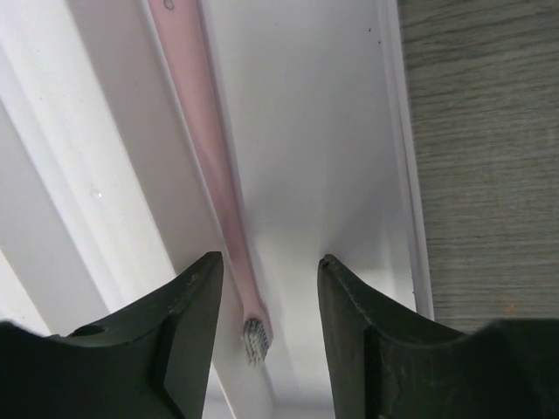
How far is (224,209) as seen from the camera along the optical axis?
142mm

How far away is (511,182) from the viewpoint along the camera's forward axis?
0.119 metres

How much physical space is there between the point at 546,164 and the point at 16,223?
0.223 metres

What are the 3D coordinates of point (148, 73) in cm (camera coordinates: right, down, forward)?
(-4.5, -4.6, 12.7)

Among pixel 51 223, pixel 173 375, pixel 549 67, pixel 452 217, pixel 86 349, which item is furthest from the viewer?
pixel 51 223

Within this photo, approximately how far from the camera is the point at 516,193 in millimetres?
120

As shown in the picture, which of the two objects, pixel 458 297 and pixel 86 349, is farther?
pixel 458 297

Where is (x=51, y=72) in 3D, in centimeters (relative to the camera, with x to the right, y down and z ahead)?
(-8.5, -5.1, 13.8)

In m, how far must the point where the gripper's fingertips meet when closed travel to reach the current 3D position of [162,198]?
0.048

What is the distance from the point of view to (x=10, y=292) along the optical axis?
0.212 metres

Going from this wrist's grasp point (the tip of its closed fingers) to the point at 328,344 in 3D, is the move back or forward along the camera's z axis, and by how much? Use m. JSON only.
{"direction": "back", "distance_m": 0.027}

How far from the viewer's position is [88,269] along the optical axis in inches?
7.30

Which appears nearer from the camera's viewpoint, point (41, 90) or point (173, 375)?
point (173, 375)

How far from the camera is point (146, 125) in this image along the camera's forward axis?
0.137 meters

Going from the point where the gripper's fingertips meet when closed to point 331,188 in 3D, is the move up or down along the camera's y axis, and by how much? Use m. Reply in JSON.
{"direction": "up", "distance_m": 0.027}

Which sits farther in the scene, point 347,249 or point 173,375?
point 347,249

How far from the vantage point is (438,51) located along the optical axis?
108mm

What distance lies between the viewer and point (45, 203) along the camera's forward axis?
0.173 m

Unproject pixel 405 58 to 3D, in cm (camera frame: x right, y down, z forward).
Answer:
(3.7, -4.4, 11.0)

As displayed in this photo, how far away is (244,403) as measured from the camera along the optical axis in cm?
17.1

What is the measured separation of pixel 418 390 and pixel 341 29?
0.095m

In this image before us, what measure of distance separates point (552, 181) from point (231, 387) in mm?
141

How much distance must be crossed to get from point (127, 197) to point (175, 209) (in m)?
0.023

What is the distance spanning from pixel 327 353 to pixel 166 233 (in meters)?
0.081

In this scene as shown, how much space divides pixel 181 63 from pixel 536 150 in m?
0.113

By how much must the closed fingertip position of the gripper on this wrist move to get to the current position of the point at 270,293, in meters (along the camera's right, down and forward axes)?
(0.001, 0.016, 0.011)

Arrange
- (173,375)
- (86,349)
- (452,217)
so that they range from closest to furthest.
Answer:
(86,349)
(173,375)
(452,217)
